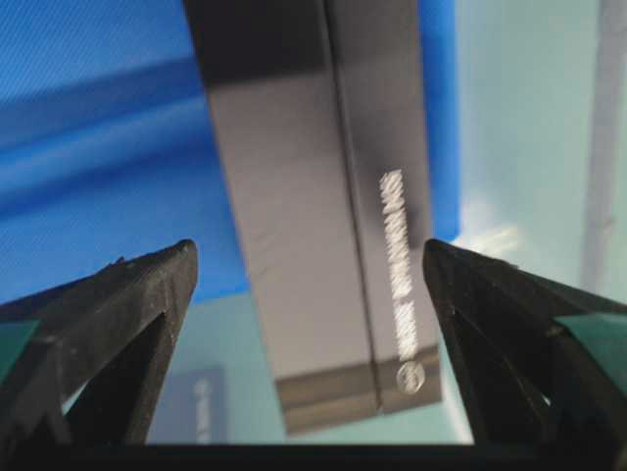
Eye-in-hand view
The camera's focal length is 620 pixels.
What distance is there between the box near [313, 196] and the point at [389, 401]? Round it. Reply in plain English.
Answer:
Somewhere around 3 inches.
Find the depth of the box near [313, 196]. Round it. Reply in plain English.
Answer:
6 inches from the camera.
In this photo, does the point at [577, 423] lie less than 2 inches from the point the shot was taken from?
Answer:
No
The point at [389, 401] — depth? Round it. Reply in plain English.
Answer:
It's 8 inches away.
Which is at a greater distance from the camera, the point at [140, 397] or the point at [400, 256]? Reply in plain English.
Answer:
The point at [400, 256] is further away.
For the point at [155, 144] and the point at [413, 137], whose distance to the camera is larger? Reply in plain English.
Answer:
Farther: the point at [155, 144]
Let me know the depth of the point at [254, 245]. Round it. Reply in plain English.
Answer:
Roughly 7 inches.
